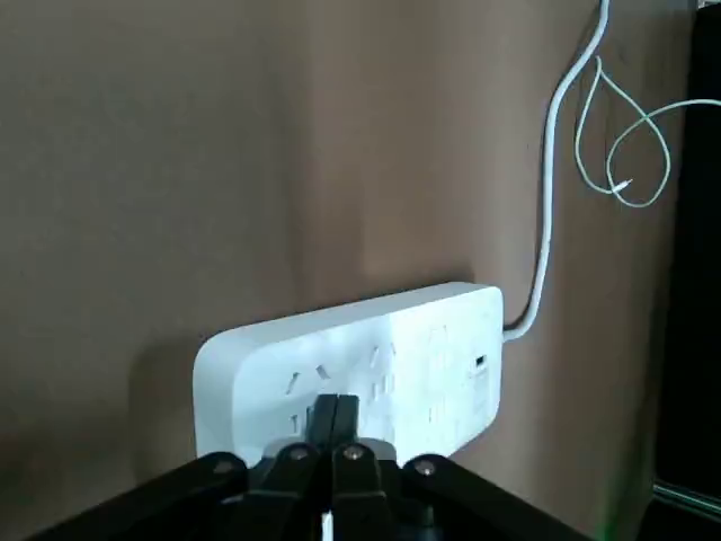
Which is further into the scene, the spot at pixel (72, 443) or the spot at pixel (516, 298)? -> the spot at pixel (516, 298)
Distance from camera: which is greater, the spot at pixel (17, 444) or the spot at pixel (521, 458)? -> the spot at pixel (521, 458)
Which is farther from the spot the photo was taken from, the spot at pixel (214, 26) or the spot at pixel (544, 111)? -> the spot at pixel (544, 111)
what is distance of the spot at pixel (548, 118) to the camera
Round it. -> about 37 centimetres
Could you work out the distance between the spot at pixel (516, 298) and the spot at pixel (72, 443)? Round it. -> about 31 centimetres
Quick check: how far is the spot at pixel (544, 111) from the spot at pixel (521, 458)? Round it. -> about 30 centimetres
